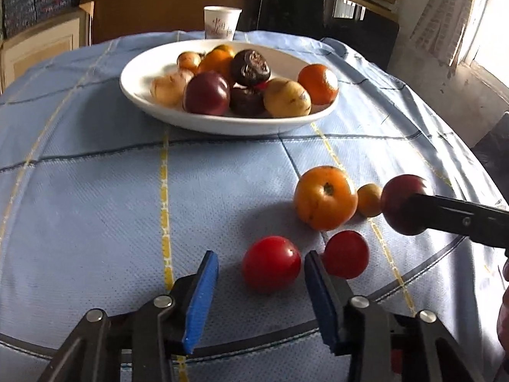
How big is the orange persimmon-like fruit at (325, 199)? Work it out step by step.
Real size ≈ 4.2 cm
Endpoints: (313, 168), (337, 227)
Size in the image = √((337 - 313)² + (227 - 168)²) = 64 px
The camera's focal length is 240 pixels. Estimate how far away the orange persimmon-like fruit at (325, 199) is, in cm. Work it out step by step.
Distance = focal length · real size / size in the image = 240 · 4.2 / 64 = 15.8 cm
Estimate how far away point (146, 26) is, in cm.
84.1
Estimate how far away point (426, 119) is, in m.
0.351
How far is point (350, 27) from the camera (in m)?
1.064
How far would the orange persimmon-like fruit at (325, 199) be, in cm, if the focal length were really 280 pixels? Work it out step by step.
Distance = focal length · real size / size in the image = 280 · 4.2 / 64 = 18.4 cm
